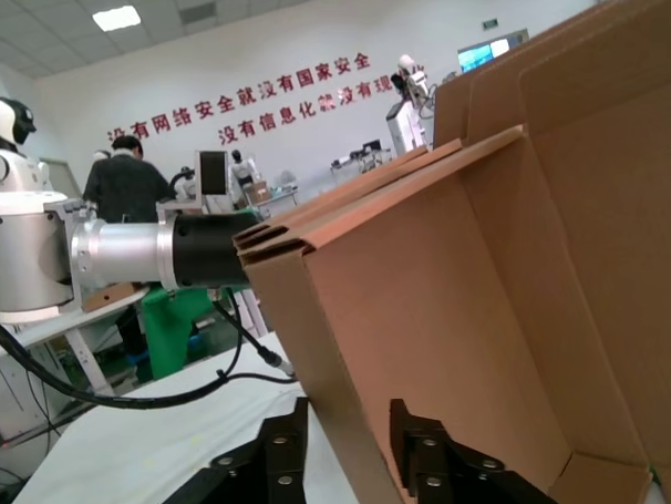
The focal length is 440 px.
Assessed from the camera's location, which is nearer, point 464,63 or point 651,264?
point 651,264

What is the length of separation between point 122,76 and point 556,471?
5.180 metres

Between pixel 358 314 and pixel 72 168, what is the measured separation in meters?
5.100

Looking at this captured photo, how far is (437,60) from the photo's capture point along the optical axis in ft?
16.393

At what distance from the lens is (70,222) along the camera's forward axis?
382 millimetres

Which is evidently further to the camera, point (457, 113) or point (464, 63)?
point (464, 63)

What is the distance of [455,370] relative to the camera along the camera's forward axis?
0.841ft

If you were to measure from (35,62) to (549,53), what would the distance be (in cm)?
517.8

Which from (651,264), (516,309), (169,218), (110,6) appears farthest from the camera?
(110,6)

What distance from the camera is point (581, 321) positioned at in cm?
26.3

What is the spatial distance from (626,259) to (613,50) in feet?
0.352

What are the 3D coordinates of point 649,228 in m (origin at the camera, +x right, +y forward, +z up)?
(0.162, 0.220, 0.012)

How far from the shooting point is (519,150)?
255mm

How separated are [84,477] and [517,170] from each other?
566 millimetres

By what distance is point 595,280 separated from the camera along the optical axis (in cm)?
24.9

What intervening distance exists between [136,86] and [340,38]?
7.363ft

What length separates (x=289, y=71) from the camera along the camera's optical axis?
4782 millimetres

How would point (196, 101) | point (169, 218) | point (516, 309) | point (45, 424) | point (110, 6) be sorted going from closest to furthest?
point (516, 309), point (169, 218), point (45, 424), point (110, 6), point (196, 101)

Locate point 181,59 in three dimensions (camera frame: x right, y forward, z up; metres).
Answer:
(-1.622, 4.562, 2.024)

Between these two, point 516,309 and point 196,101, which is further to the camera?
point 196,101

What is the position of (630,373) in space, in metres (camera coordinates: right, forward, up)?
(0.175, 0.252, -0.072)

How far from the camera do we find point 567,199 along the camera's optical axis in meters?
0.245

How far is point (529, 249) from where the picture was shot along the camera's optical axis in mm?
271
